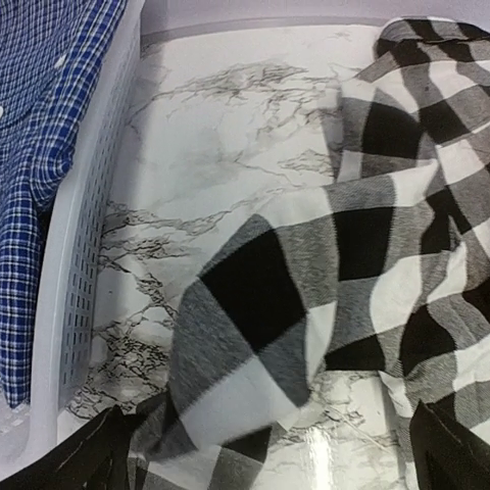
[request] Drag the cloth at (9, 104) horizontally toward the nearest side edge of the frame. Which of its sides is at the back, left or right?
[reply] Right
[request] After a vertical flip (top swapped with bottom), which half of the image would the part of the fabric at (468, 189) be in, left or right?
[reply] Right
